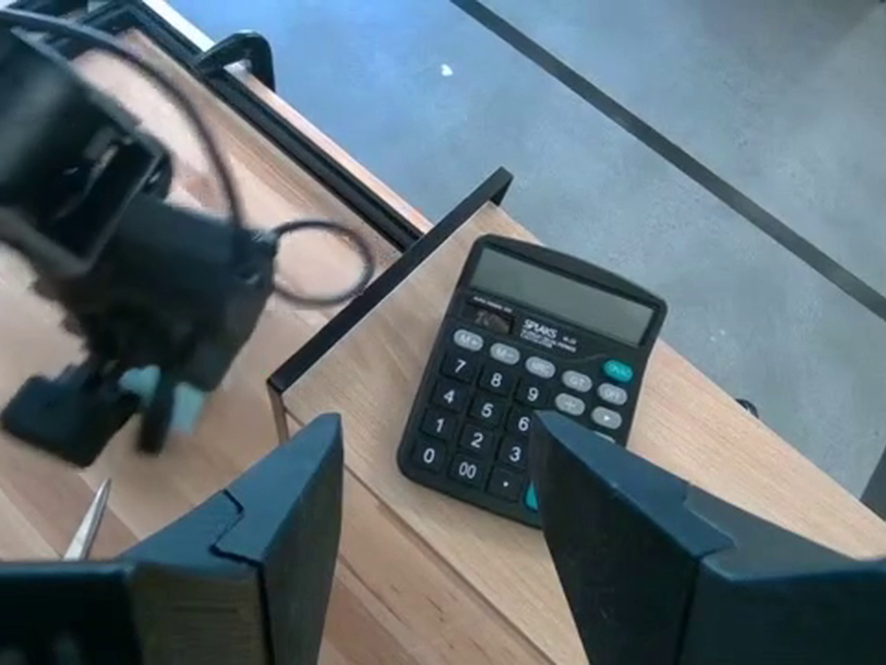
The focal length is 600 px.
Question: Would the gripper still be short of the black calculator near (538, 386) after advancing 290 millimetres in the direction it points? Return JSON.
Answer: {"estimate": false}

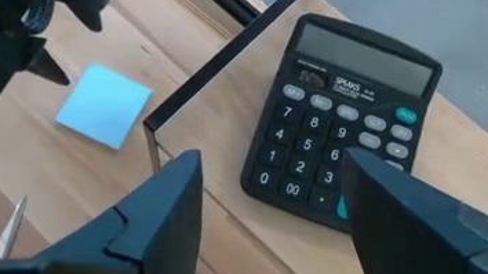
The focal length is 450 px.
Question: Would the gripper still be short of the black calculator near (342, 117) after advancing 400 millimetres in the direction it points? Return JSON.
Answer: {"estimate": false}

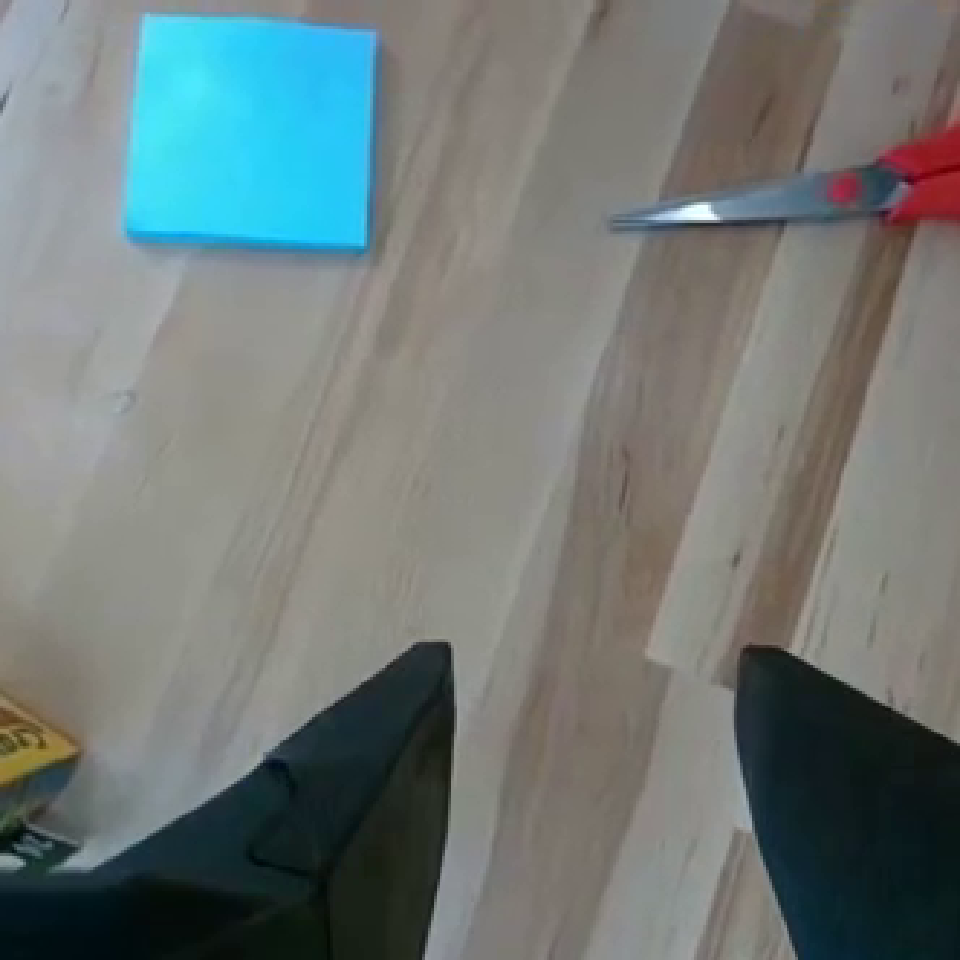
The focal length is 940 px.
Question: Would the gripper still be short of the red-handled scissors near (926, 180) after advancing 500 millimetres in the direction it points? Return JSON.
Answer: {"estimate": false}

